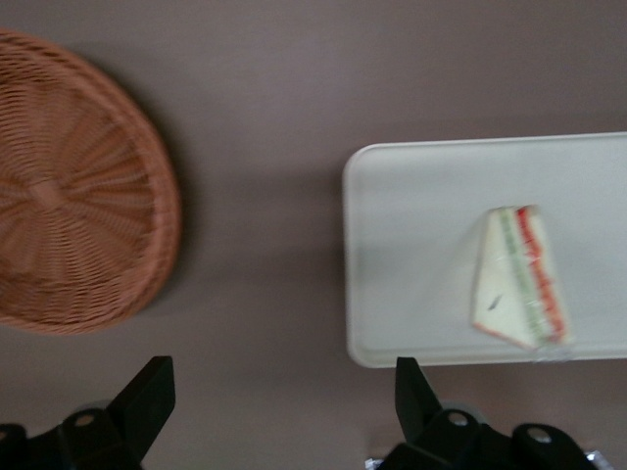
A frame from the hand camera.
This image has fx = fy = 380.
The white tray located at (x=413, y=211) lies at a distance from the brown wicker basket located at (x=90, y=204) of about 347 millimetres.
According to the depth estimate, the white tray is 410 millimetres from the camera.
